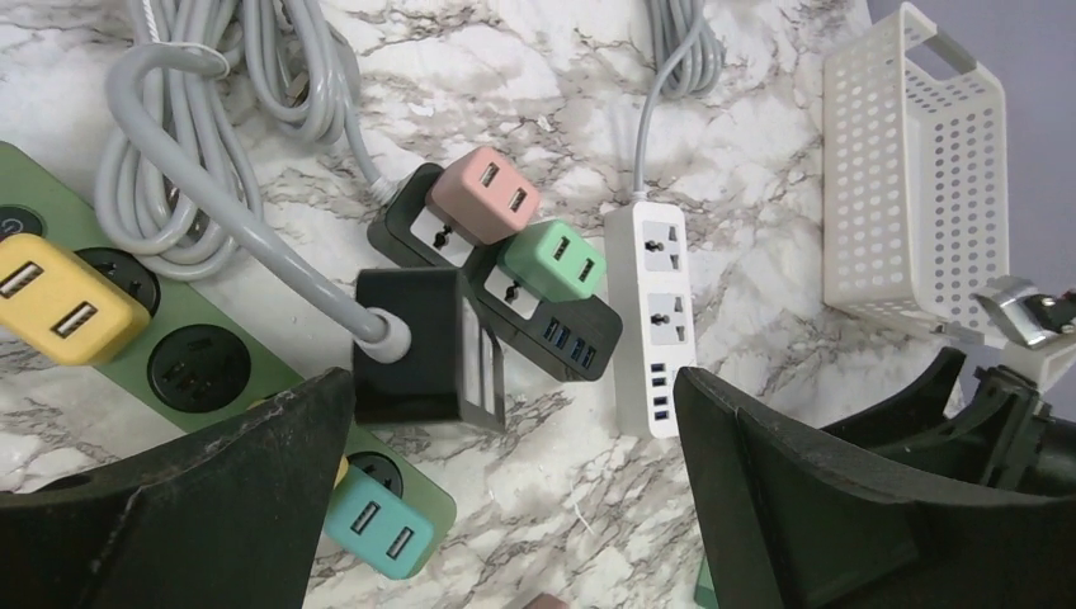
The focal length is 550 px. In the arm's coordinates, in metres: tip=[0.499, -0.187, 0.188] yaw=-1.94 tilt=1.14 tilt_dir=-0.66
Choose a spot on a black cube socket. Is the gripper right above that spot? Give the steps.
Black cube socket: at (442, 386)
Where the gripper would land: (360, 396)
Gap right in the picture ≈ -0.015 m (measured parallel to the ground, though from here the point appears right of the landing spot)
Gap up in the picture ≈ -0.001 m
Picture right, in the arm's axes = (cos(yaw), sin(yaw)) = (cos(-1.94), sin(-1.94)) = (-0.361, -0.933)
Picture up, in the arm's axes = (-sin(yaw), cos(yaw)) = (0.933, -0.361)
Move = gap right · picture right + gap up · picture up = -0.015 · (-0.361, -0.933) + (-0.001) · (0.933, -0.361) = (0.004, 0.014) m
Target = tip + move = (0.499, -0.187) + (0.004, 0.014) = (0.503, -0.173) m
Length of the move = √(0.004² + 0.014²) = 0.015 m
Lined up (within 0.02 m)? 0.015 < 0.02, so yes
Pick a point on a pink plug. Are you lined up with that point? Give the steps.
Pink plug: at (484, 197)
Where the gripper would land: (360, 396)
Gap right in the picture ≈ 0.030 m
Gap up in the picture ≈ 0.088 m
Picture right, in the arm's axes = (cos(yaw), sin(yaw)) = (cos(-1.94), sin(-1.94)) = (-0.361, -0.933)
Picture up, in the arm's axes = (-sin(yaw), cos(yaw)) = (0.933, -0.361)
Move = gap right · picture right + gap up · picture up = 0.030 · (-0.361, -0.933) + 0.088 · (0.933, -0.361) = (0.071, -0.060) m
Target = tip + move = (0.499, -0.187) + (0.071, -0.060) = (0.570, -0.247) m
Length of the move = √(0.071² + (-0.060)²) = 0.093 m
Lined up (within 0.02 m)? 0.093 ≥ 0.02, so no
